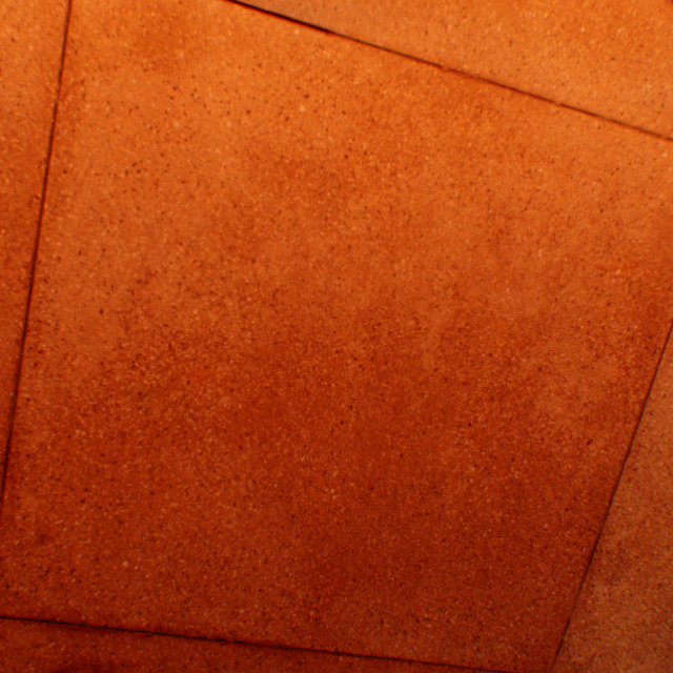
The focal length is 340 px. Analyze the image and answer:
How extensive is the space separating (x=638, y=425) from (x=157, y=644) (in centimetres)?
140

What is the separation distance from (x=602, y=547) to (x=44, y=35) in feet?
5.97

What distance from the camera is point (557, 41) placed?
76 centimetres

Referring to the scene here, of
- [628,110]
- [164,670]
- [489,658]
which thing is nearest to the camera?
[628,110]

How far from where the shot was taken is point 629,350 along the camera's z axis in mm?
876

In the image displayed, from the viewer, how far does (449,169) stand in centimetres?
78

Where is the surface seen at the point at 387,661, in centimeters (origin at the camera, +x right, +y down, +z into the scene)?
(14, 91, 94)

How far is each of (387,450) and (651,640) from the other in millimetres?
1029

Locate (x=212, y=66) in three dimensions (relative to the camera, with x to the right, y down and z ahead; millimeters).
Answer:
(-262, -572, 714)

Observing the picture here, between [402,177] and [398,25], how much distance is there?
0.31 metres

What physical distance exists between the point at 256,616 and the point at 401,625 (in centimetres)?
40

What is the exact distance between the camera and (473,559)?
0.92 m

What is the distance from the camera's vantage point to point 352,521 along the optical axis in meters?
0.88

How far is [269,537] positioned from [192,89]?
3.48ft

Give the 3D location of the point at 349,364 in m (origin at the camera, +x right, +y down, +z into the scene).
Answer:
(0.03, 0.07, 0.82)

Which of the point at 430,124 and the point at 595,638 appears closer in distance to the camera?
the point at 430,124

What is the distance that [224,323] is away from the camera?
0.78m

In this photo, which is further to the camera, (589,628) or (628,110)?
(589,628)

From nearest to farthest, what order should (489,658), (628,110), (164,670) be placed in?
(628,110), (164,670), (489,658)

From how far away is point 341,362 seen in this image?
82 cm

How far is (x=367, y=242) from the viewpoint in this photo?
0.79m

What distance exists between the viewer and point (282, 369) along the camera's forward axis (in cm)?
81

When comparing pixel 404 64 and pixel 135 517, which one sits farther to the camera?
pixel 135 517
